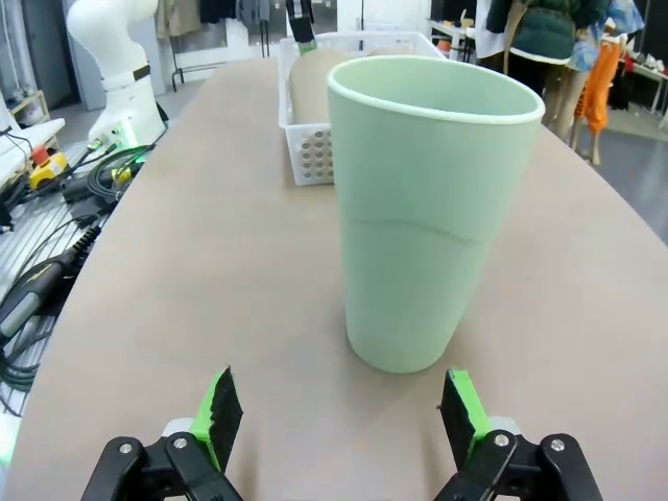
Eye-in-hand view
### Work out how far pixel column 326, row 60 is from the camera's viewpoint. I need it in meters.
0.386 m.

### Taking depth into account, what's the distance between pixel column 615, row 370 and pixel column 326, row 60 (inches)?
16.1 in.

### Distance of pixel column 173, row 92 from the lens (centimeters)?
327.2 cm.

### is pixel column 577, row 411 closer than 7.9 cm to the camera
No.

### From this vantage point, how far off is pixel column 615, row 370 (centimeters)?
20.8 cm.

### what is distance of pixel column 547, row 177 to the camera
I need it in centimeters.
39.6 cm.

